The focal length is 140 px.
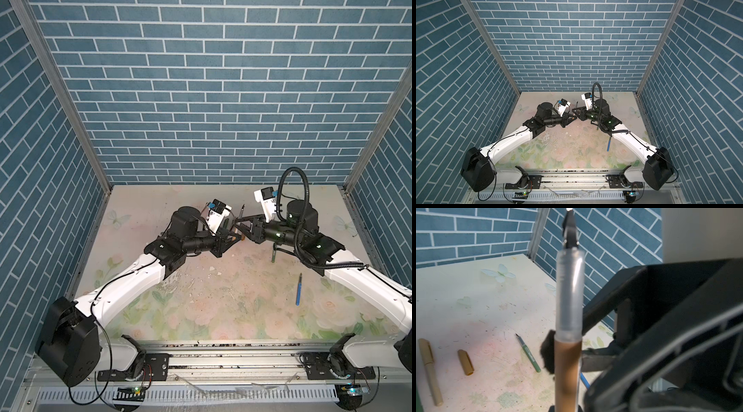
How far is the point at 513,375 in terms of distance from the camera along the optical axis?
12.44 inches

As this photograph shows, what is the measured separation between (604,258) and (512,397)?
580 mm

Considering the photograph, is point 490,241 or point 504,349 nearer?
point 504,349

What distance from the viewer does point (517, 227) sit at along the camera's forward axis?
0.610 metres

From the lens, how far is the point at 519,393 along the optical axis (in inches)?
11.67

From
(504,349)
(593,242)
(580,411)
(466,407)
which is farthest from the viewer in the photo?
(593,242)

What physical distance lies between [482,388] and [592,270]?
0.587m

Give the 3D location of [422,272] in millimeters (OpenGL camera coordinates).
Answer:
(-437, 101, -371)

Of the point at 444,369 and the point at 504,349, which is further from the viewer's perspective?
the point at 504,349

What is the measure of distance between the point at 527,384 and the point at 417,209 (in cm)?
46.2

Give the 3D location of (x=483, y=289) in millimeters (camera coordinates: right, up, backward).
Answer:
(-310, 61, -443)

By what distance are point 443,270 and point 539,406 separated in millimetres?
465

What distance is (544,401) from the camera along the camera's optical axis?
0.314m

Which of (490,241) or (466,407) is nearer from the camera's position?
(466,407)

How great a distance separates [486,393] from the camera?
264 mm

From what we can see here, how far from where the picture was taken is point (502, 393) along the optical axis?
0.279 m

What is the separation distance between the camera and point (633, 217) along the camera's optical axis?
0.563m

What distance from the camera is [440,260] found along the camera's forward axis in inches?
16.48

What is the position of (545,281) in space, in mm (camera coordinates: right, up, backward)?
(-159, 117, -656)

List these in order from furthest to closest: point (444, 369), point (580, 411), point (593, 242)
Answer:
point (593, 242) > point (444, 369) > point (580, 411)

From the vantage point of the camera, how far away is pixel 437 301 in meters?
0.338

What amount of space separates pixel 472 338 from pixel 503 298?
0.559 ft

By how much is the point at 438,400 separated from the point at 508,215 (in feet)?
1.884
